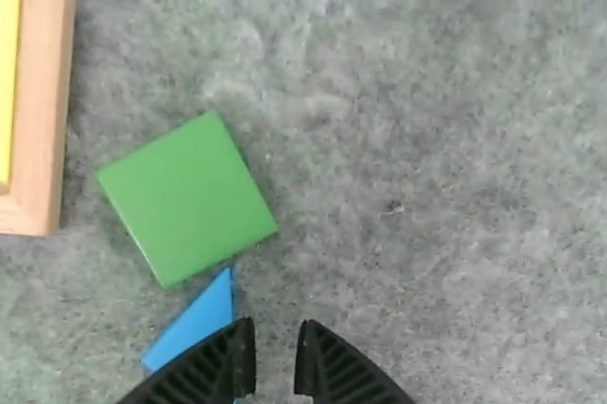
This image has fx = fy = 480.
How far should the jaws open to grab the green square? Report lengths in mm. Number only.
35
I'd like the distance from the camera to the blue triangle. Report lengths in mm. Number only.
131
